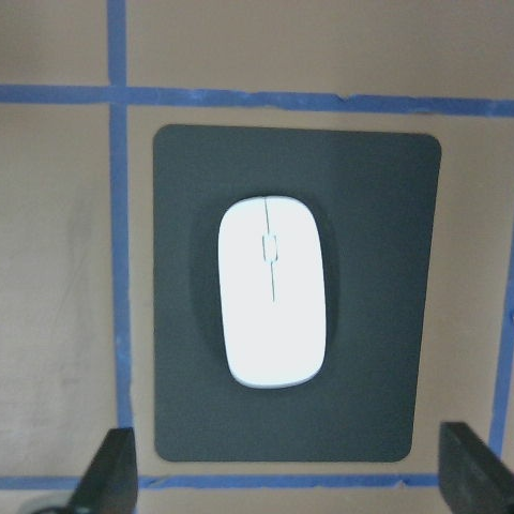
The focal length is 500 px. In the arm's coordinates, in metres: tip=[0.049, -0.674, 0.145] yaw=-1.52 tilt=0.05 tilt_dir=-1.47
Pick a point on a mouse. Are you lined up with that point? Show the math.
Mouse: pixel (272, 293)
Going straight down, the gripper lands at: (259, 337)
Offset right in the image: about 0.007 m
Offset up in the image: about 0.025 m
Image right, in the arm's axes = (cos(yaw), sin(yaw)) = (cos(-1.52), sin(-1.52)) = (0.051, -0.999)
Image up, in the arm's axes = (-sin(yaw), cos(yaw)) = (0.999, 0.051)
Move = offset right * image right + offset up * image up = 0.007 * (0.051, -0.999) + 0.025 * (0.999, 0.051) = (0.025, -0.006) m
Target = tip + move = (0.049, -0.674) + (0.025, -0.006) = (0.074, -0.680) m
Length of the move = sqrt(0.025^2 + (-0.006)^2) = 0.026 m
Lined up (within 0.02 m)? 0.026 >= 0.02, so no
